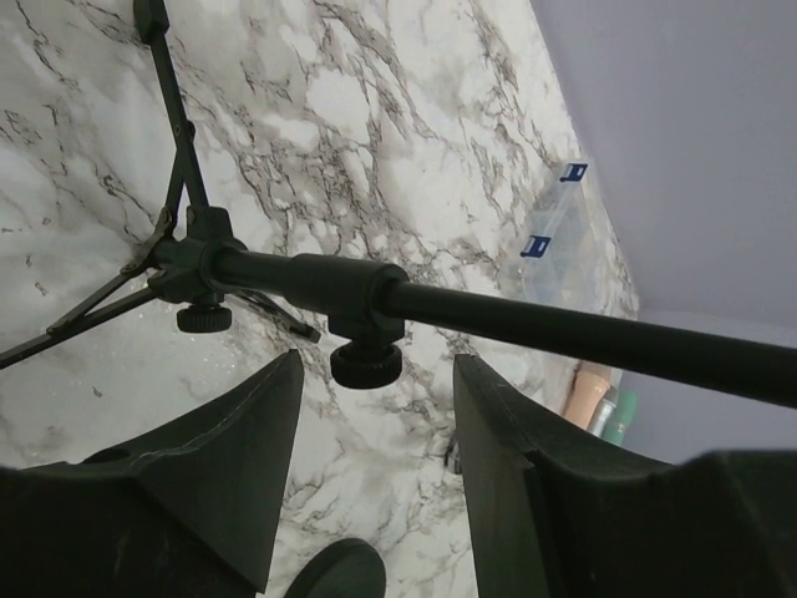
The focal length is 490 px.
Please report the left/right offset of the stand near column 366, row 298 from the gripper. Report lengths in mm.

3 mm to the left

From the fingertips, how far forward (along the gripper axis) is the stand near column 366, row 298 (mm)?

roughly 5 mm

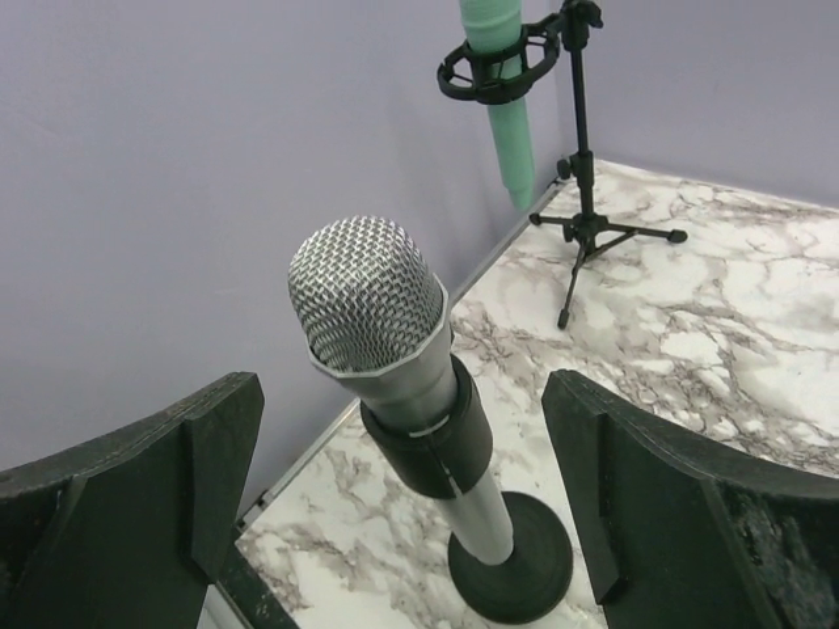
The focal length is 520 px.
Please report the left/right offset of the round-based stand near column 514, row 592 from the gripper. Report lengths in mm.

82 mm to the right

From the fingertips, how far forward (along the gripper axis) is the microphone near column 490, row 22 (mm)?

roughly 324 mm

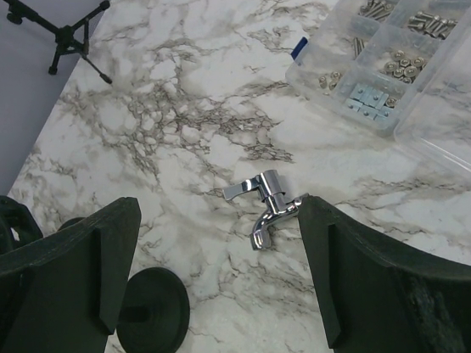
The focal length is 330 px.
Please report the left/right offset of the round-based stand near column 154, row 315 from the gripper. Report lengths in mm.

87 mm to the left

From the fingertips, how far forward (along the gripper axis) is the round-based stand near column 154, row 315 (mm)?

roughly 34 mm

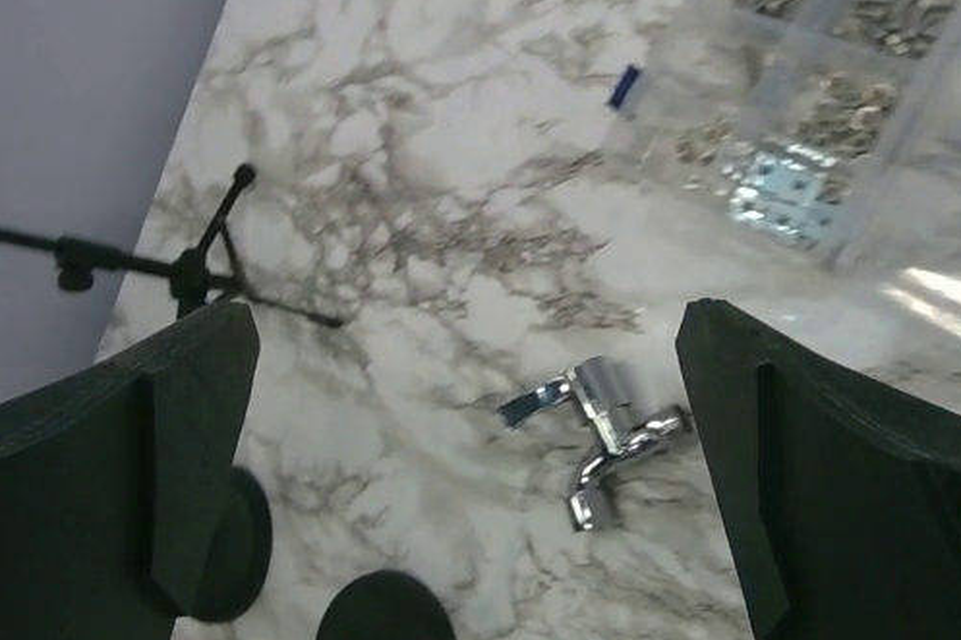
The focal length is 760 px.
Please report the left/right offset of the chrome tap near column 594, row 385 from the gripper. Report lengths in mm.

57 mm to the right

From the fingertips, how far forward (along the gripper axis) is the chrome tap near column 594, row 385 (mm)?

roughly 107 mm

